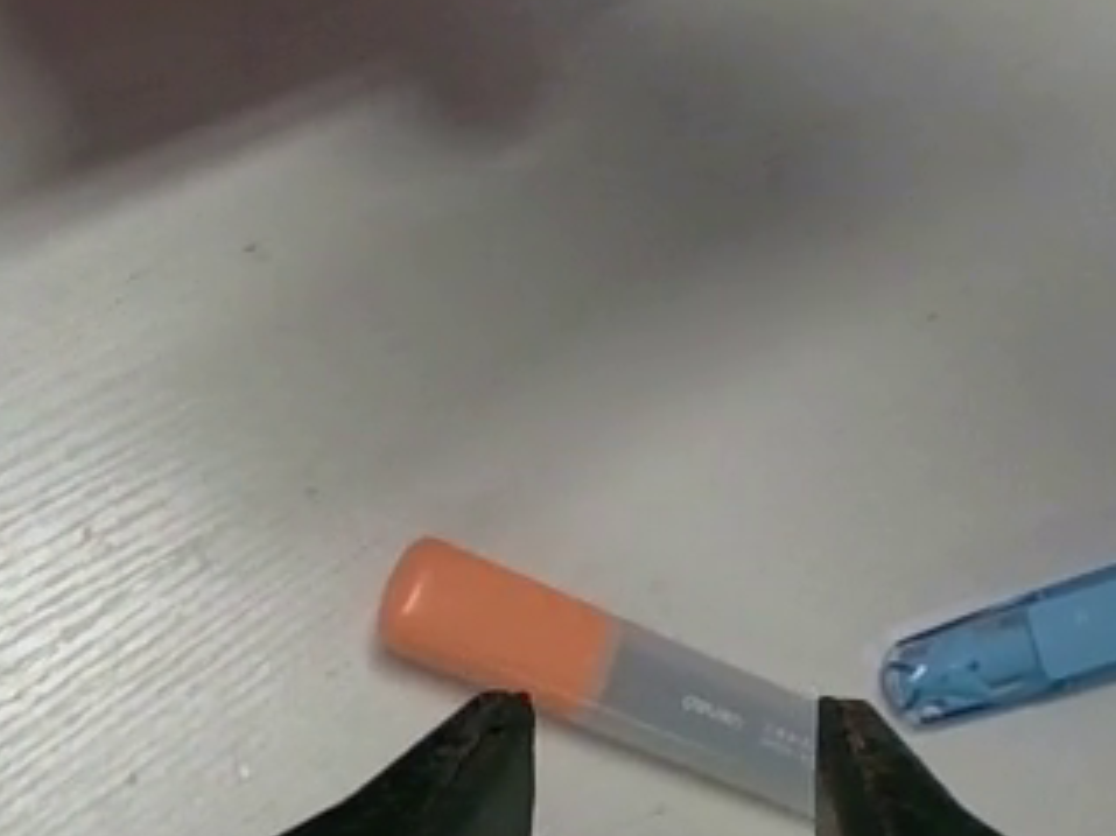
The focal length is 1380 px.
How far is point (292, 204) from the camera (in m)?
0.29
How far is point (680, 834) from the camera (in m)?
0.29
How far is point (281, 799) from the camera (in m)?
0.26
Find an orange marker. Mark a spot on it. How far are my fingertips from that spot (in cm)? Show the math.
Where the fingertips would meet: at (669, 728), depth: about 14.9 cm
Orange marker: at (460, 613), depth: about 26.6 cm
Forward = object depth - fingertip depth = 26.6 - 14.9 = 11.7 cm
Right of the fingertips: about -4.5 cm
Down from the fingertips: about -0.9 cm
Total distance = sqrt(forward^2 + right^2 + down^2) = sqrt(11.7^2 + (-4.5)^2 + (-0.9)^2) = 12.6 cm
